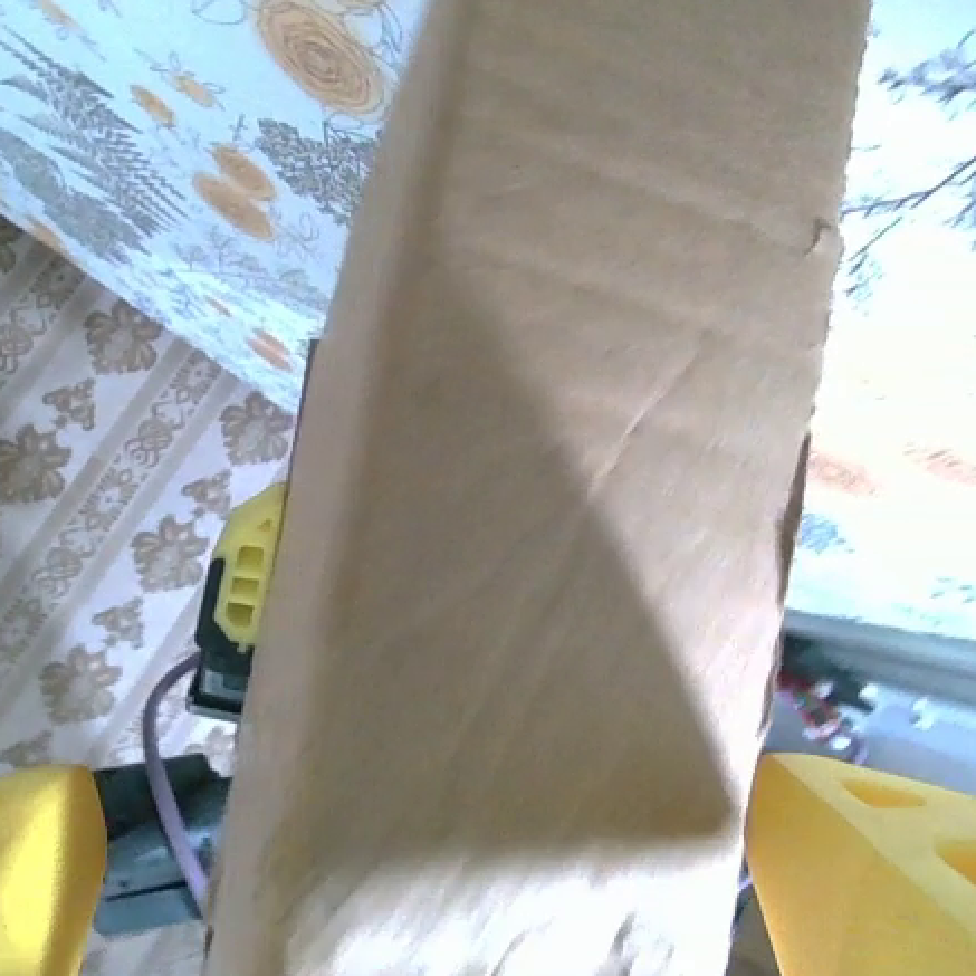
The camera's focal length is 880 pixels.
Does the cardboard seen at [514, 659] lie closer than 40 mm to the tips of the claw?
Yes.
